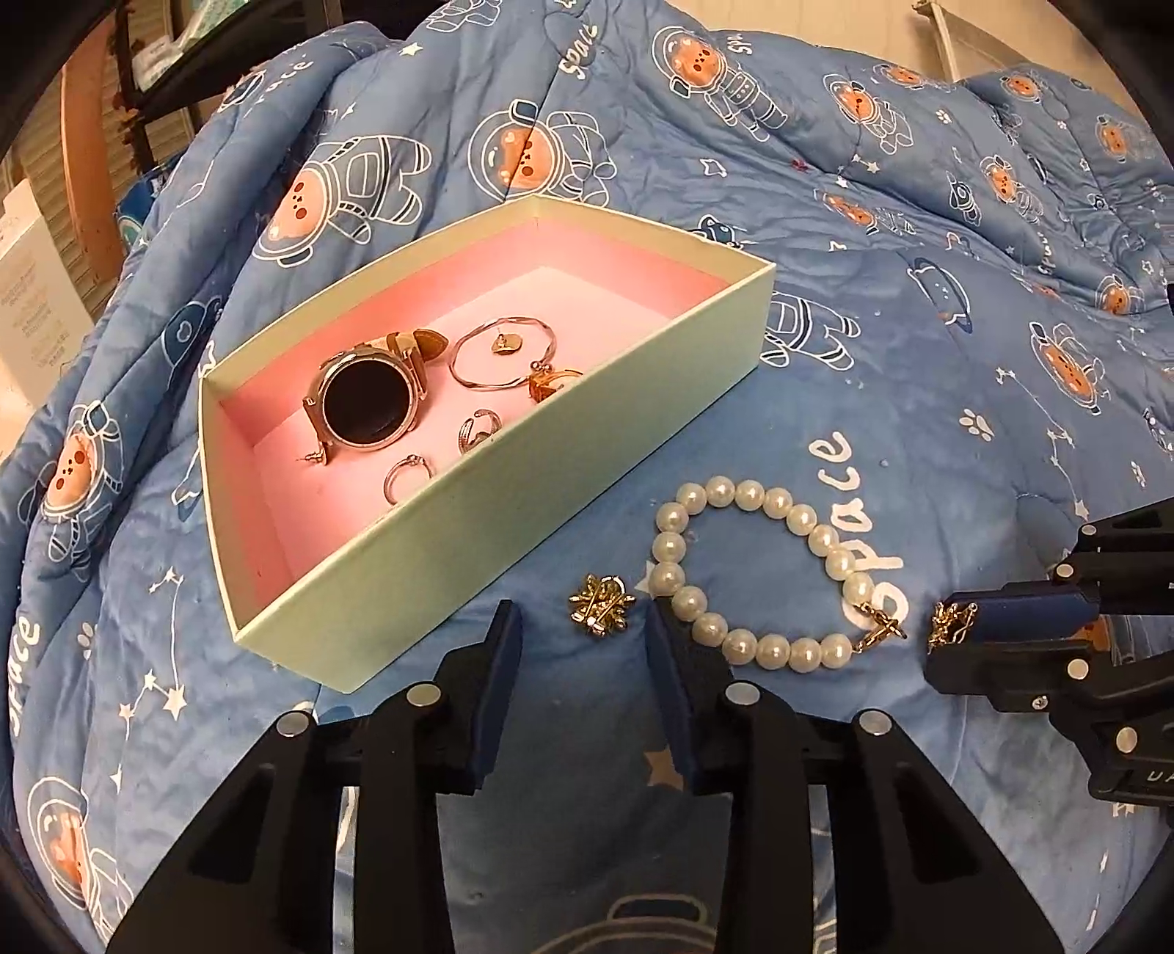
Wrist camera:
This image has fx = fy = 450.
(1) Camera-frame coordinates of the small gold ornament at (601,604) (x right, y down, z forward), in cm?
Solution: (0.4, 3.0, 11.8)
